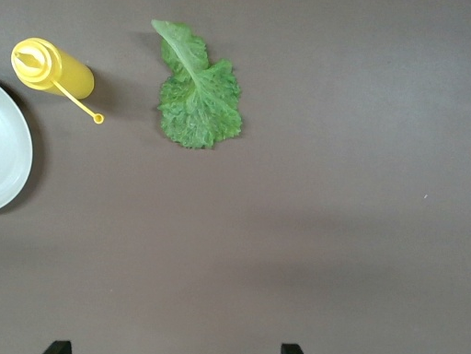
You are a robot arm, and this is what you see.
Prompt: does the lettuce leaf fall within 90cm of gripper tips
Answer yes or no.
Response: Yes

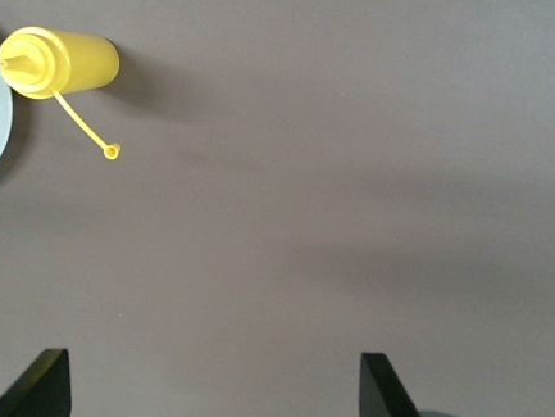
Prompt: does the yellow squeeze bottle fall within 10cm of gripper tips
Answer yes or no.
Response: No

